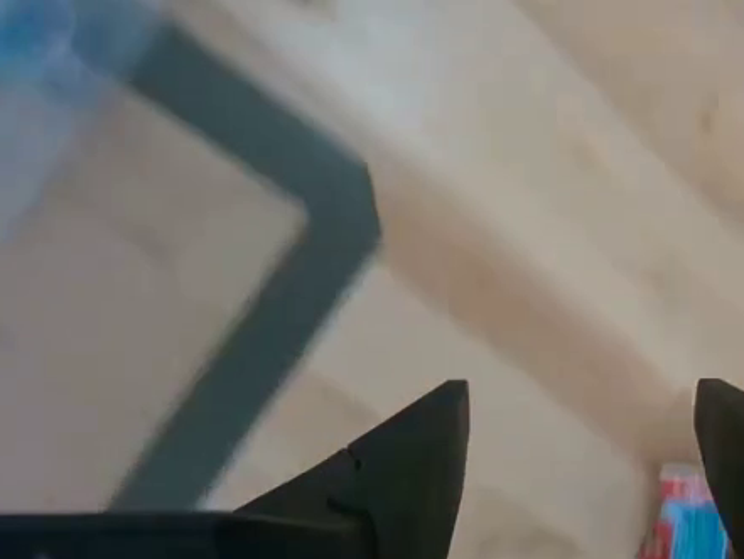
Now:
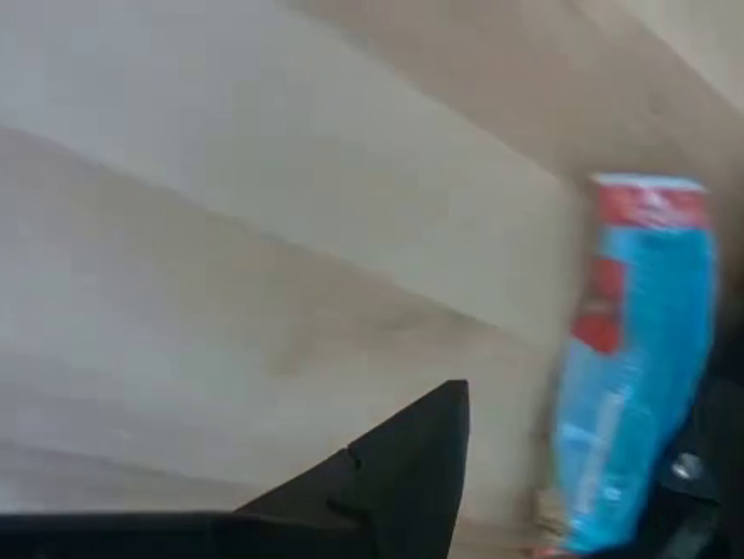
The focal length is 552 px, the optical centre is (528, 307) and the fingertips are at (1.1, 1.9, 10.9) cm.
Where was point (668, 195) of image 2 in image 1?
[700, 484]
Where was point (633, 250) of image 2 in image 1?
[679, 516]
